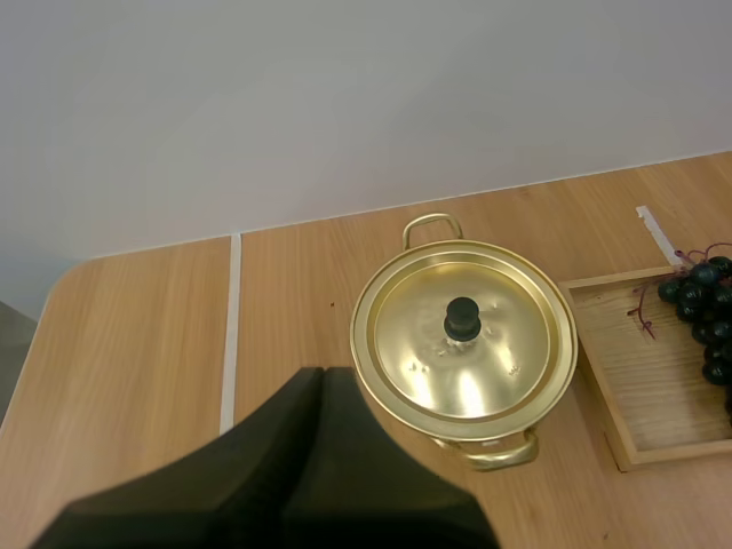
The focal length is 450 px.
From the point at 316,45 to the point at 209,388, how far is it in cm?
31.8

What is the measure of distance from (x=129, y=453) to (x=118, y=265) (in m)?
0.227

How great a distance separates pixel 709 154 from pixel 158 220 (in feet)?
2.081

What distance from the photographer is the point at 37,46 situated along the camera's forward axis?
13.07 inches

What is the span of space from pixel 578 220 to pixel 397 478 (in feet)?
1.574

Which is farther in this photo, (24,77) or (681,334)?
(681,334)

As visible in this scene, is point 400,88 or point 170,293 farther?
point 170,293

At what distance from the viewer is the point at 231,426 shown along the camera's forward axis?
0.394 m

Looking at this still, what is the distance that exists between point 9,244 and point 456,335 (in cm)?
50.5

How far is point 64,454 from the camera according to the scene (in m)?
0.397

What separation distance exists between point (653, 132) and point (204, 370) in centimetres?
52.7

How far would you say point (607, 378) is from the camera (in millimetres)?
372

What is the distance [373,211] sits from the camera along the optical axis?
0.522 m

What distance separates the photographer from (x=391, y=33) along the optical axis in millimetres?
356

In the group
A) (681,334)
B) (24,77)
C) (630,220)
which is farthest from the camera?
(630,220)

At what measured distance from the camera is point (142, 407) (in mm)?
414

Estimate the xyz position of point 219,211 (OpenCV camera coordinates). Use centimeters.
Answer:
(-17.3, -7.0, 49.4)

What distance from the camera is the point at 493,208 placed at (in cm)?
50.4

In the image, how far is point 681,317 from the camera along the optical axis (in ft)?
1.254

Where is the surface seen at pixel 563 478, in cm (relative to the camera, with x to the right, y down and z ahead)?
(14.7, 15.9, 34.2)

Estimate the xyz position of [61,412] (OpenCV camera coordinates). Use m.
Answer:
(-0.299, 0.133, 0.421)

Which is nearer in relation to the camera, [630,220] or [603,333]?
[603,333]

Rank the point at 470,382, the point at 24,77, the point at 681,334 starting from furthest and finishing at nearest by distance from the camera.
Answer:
the point at 681,334
the point at 24,77
the point at 470,382
